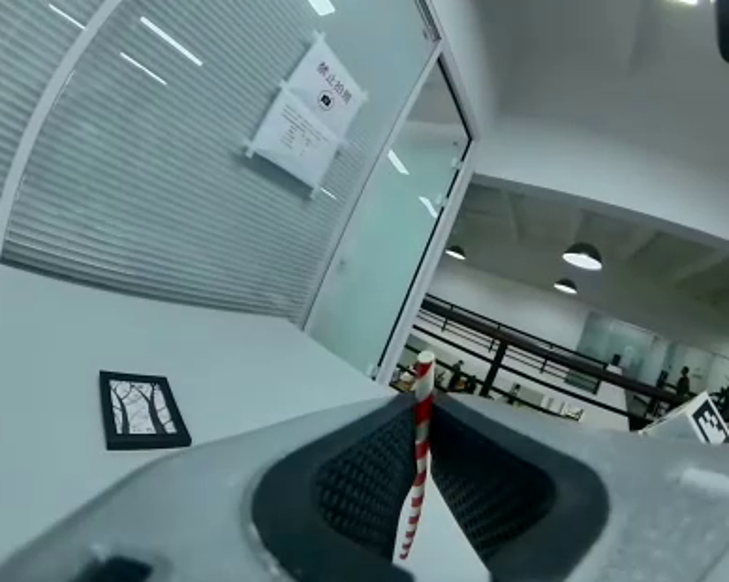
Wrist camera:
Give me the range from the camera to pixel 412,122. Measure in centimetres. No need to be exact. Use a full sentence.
The distance between the lens and pixel 412,122 is 141 centimetres.
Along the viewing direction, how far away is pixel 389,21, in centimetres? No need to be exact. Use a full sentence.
The distance between the lens and pixel 389,21 is 92 centimetres.
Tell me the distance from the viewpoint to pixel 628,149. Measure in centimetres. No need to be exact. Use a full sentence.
From where the picture was taken, pixel 628,149 is about 144 centimetres away.
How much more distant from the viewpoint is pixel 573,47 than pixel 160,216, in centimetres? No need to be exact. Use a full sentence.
The difference in camera distance, pixel 573,47 minus pixel 160,216, is 80 centimetres.
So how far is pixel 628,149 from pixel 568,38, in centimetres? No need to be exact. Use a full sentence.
The direct distance between pixel 628,149 and pixel 568,38 works out to 115 centimetres.
